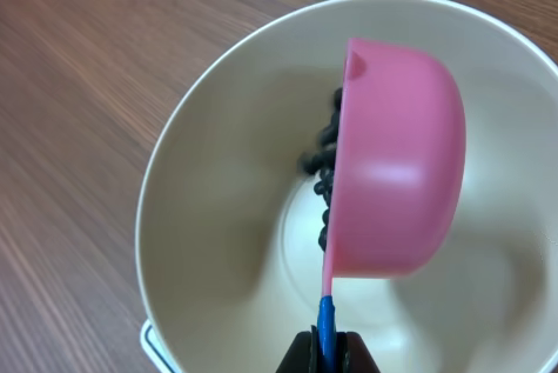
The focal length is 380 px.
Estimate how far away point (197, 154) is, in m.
0.176
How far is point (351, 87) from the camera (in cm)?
9.3
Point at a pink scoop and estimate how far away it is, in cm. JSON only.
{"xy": [399, 147], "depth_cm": 9.0}
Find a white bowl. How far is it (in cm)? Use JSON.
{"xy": [468, 327], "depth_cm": 16.1}
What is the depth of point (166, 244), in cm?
16.1
